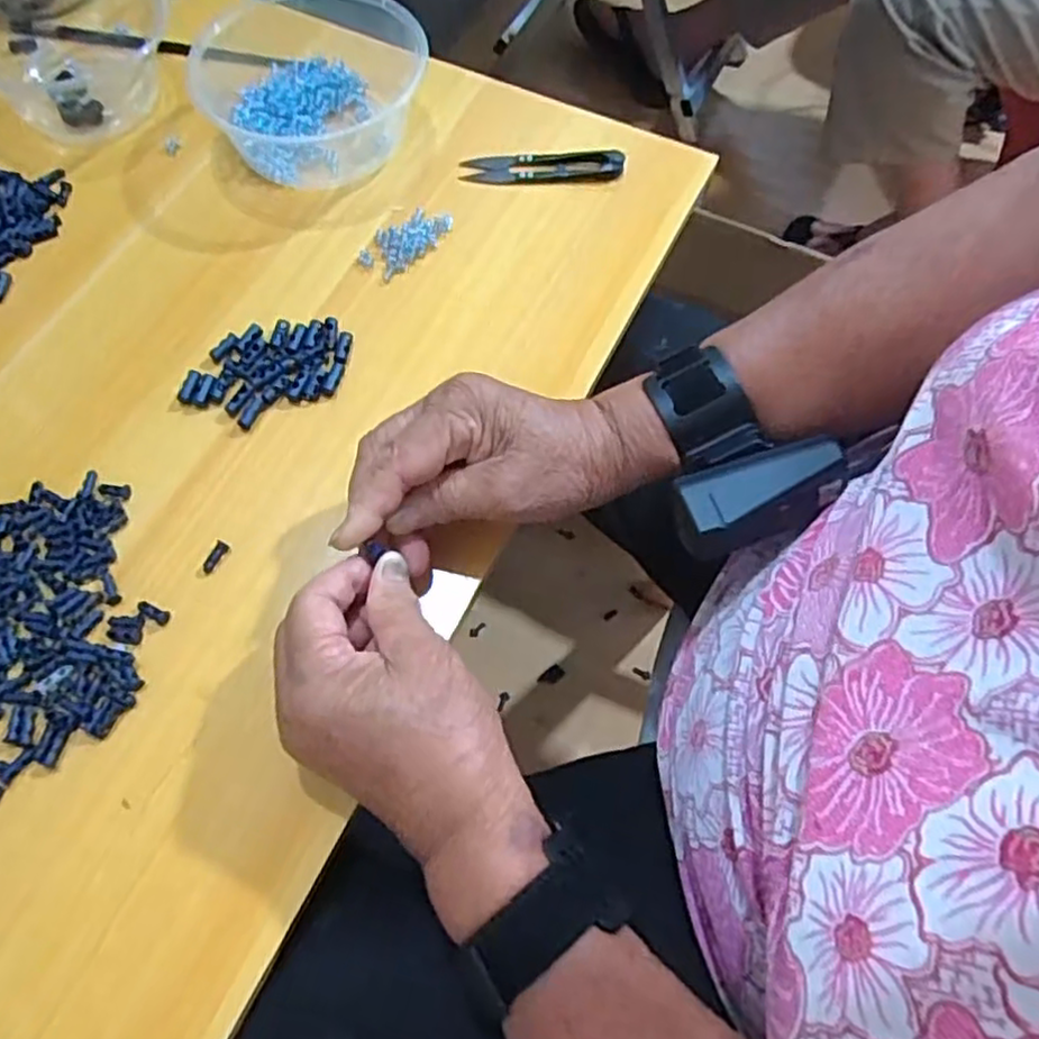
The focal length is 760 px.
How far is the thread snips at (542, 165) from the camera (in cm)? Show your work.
Opposite edges: (460, 172), (625, 165)
True span ≈ 10.6 cm
Span in pixels = √((625 − 460)² + (172 − 165)²) = 165 px
Depth = focal length × true span / span in pixels = 760 × 10.6 / 165 = 48.8 cm
